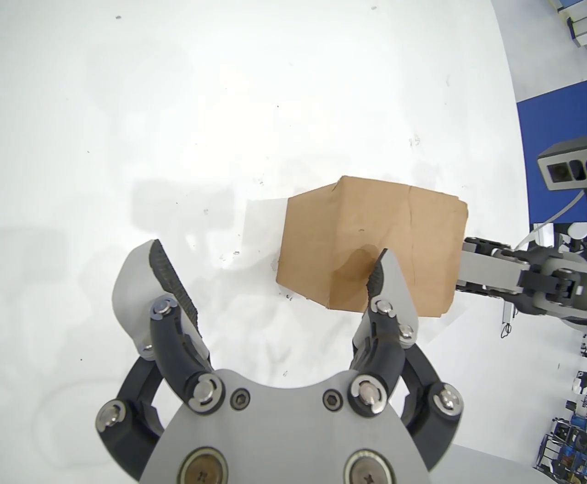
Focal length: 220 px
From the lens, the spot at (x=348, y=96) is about 230 mm away.
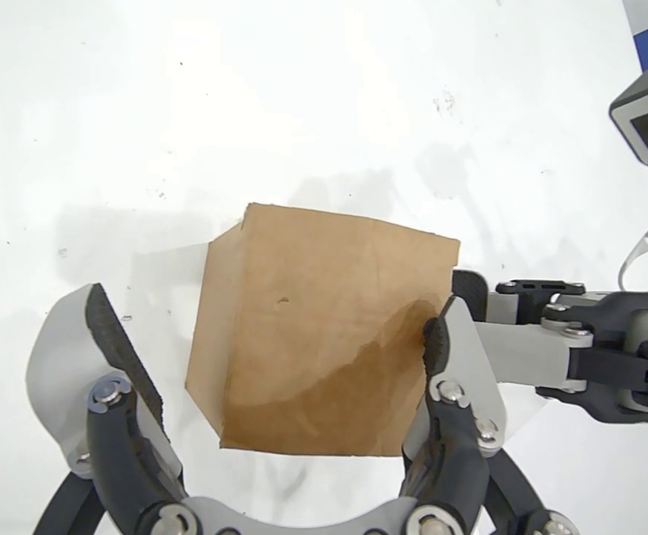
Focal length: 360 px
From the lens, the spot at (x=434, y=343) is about 111 mm away.
